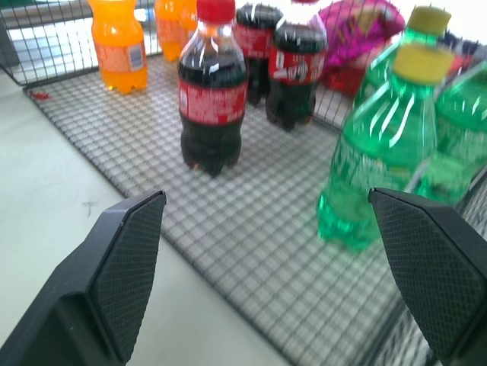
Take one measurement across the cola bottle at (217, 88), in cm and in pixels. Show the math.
True size: about 6.2 cm
Opposite edges: (178, 88), (246, 88)
Size in pixels = 246 - 178 = 68 px
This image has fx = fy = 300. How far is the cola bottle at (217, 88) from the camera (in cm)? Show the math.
Distance from the camera = focal length * true size / size in pixels = 300 * 6.2 / 68 = 27.4 cm
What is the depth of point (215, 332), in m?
0.203
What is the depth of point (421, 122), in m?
0.179
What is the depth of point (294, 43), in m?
0.304
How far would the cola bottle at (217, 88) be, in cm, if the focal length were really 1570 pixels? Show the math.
Distance from the camera = focal length * true size / size in pixels = 1570 * 6.2 / 68 = 143.1 cm
